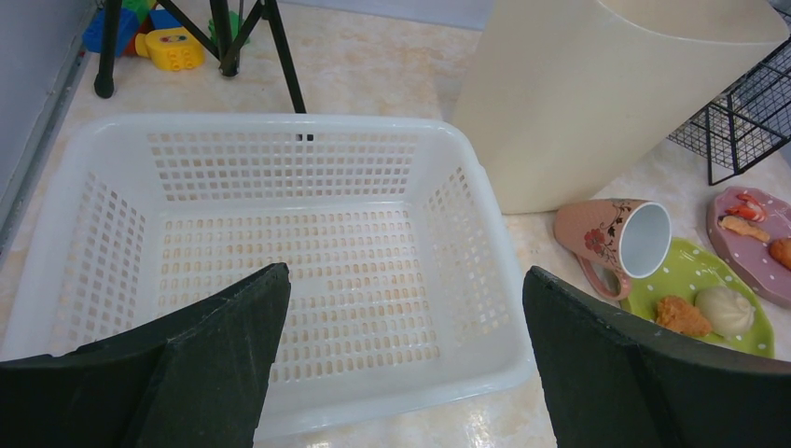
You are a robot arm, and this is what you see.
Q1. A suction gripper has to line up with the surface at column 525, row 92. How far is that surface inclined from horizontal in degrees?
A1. 84°

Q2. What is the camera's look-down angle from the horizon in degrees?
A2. 57°

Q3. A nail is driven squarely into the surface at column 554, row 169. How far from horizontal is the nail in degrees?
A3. 4°

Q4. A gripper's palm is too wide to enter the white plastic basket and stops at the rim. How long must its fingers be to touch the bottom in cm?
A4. 10 cm

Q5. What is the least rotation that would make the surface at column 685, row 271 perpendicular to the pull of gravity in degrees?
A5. 2°

